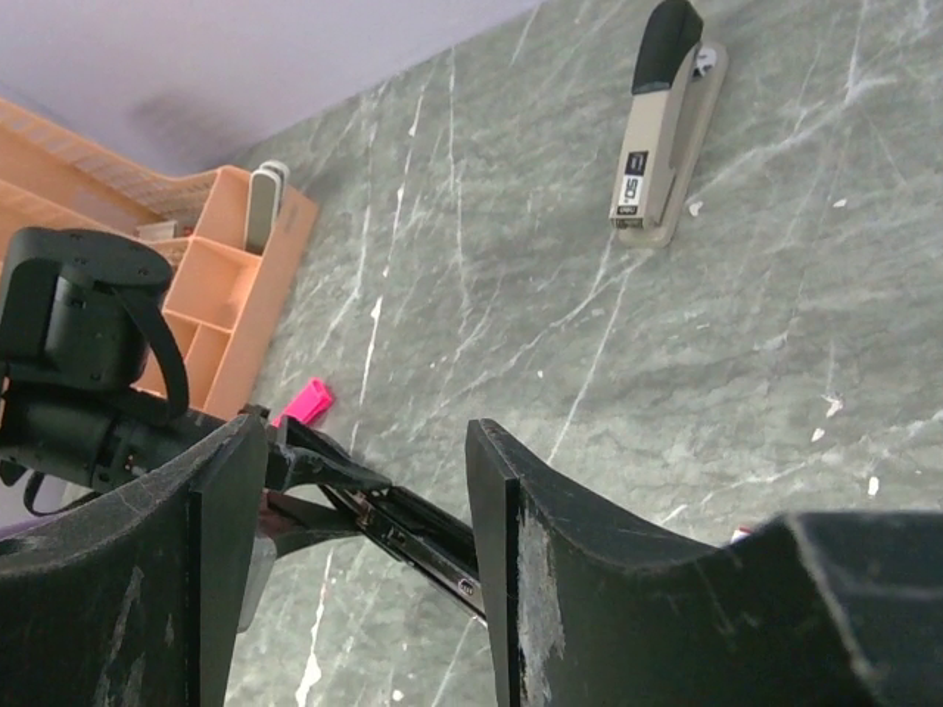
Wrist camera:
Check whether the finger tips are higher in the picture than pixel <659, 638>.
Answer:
yes
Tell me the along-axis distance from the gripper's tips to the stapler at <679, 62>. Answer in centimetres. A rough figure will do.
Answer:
30
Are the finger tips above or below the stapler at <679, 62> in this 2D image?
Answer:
below
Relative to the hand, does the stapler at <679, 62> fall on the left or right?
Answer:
right
